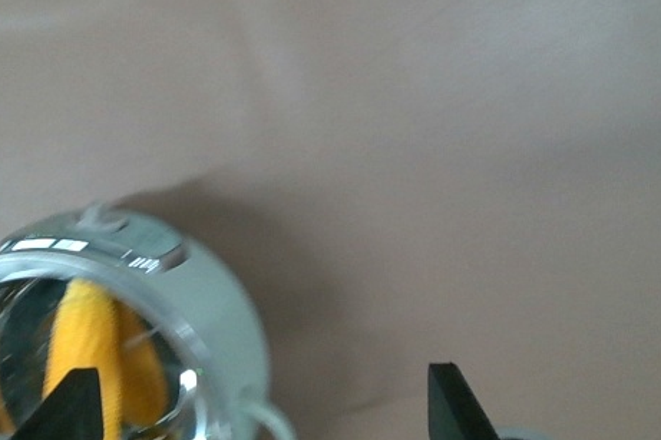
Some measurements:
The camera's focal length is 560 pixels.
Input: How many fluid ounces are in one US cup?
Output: One US cup holds 8 US fluid ounces.
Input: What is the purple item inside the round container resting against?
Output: The item is yellow, not purple; it rests against the container's shiny inside.
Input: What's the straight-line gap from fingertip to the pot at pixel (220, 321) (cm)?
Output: About 21.2cm
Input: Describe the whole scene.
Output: A pale green-grey, pot-like container with a shiny metallic inside sits at the lower left on a plain greyish-beige surface, casting a soft shadow. A bumpy yellow item that looks like corn is inside it. Two dark gripper fingers poke in from the bottom edge.
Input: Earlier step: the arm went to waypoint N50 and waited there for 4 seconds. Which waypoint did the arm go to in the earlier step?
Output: Waypoint N50
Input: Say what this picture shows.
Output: A robot gripper's view of a pale, rounded pot holding a yellow, corn-like item on a plain greyish-beige surface.
